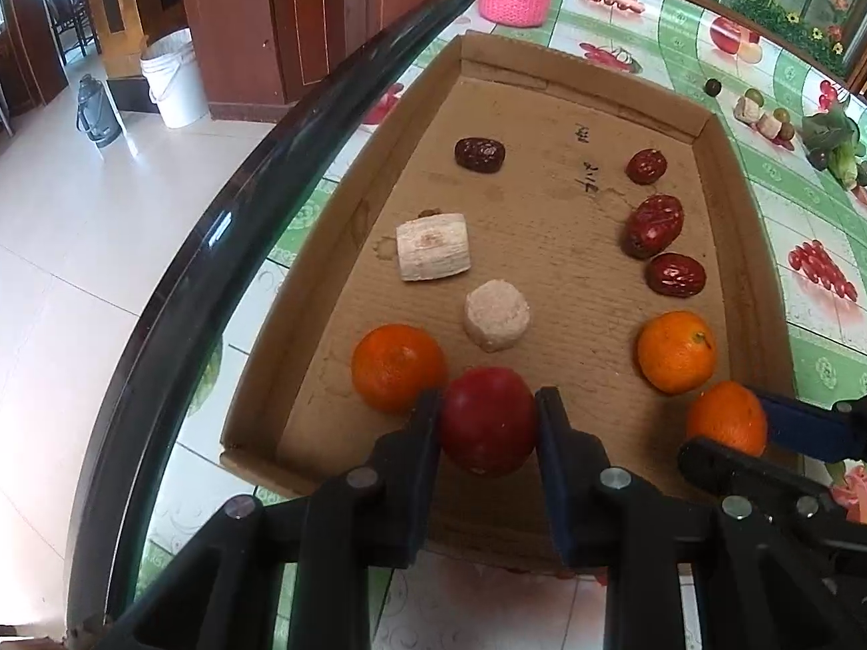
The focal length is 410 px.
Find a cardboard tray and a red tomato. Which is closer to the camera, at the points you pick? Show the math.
Cardboard tray: pixel (545, 221), depth ≈ 20.7 cm
Red tomato: pixel (490, 410), depth ≈ 10.2 cm
Compare the depths: 10.2 < 20.7
Answer: red tomato
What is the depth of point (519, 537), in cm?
12.7
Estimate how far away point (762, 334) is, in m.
0.167
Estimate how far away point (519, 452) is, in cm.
10.1
